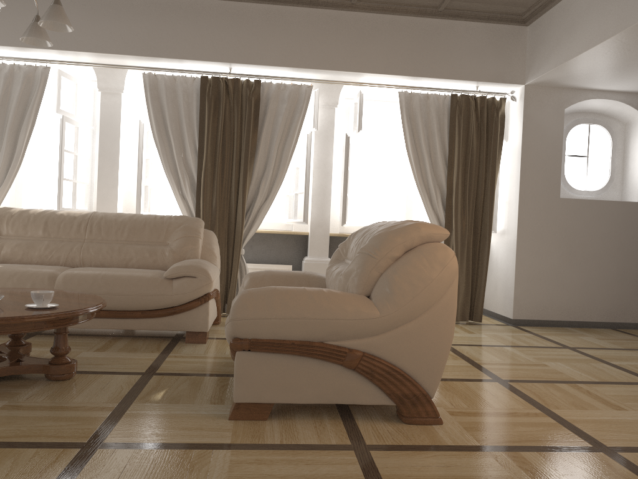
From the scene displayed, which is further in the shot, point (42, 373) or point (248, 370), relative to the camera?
point (42, 373)

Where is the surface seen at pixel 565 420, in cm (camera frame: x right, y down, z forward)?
(115, 84, 257)

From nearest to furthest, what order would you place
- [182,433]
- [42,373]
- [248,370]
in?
[182,433], [248,370], [42,373]

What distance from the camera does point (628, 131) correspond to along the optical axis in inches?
221

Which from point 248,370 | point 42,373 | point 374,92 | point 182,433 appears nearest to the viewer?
point 182,433

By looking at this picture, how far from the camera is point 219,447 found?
81.5 inches

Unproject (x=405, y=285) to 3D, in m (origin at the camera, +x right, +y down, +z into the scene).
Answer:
(0.38, 0.20, 2.43)

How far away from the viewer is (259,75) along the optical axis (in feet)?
16.8

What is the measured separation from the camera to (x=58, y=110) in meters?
5.19

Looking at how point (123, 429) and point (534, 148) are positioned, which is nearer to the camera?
point (123, 429)

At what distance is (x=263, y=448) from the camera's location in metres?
2.08

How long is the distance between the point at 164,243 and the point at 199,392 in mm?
1925

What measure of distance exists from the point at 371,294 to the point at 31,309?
160 centimetres

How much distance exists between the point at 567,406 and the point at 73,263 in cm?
353

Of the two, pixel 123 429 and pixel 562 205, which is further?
pixel 562 205

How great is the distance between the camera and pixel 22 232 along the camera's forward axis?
4294mm

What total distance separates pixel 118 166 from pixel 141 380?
3110 millimetres

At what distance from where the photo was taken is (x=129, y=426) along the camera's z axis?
2.24 meters

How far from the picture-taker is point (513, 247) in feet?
17.6

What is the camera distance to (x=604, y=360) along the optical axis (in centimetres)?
390

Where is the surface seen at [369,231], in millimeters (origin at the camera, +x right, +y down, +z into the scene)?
(272, -46, 2991)

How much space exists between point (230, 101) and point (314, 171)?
3.57 feet

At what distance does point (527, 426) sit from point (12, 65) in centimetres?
507
